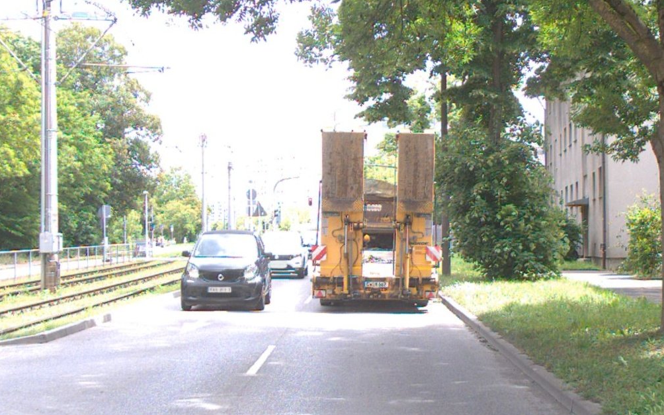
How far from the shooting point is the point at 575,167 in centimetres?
4805

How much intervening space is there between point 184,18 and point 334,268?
7852 millimetres

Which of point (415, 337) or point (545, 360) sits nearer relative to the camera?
point (545, 360)

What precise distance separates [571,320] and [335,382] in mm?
5608

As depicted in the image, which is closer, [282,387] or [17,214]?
[282,387]

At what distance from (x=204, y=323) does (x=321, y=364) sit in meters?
5.75

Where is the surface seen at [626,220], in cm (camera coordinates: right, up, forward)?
(1033, -41, 3697)

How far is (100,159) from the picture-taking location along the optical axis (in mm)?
74925

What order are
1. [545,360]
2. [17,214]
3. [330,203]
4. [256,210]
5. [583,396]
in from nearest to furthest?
[583,396]
[545,360]
[330,203]
[256,210]
[17,214]

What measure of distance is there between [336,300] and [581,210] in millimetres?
26461

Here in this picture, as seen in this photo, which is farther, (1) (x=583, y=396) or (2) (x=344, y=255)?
(2) (x=344, y=255)

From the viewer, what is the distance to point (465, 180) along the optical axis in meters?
29.7

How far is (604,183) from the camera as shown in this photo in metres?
37.7

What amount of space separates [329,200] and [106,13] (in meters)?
11.1

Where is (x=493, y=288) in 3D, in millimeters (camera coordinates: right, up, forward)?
(3659, -1747, 24121)

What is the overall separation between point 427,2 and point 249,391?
27.5 feet

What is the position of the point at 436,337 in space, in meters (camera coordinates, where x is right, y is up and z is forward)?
(1.58, -1.87, 16.06)

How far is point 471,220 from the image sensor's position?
95.9 ft

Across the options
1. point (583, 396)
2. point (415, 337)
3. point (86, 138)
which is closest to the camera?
point (583, 396)

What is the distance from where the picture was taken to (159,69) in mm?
29438

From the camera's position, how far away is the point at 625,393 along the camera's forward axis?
874cm

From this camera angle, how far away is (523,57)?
34200mm

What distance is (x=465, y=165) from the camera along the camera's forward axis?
29169 mm
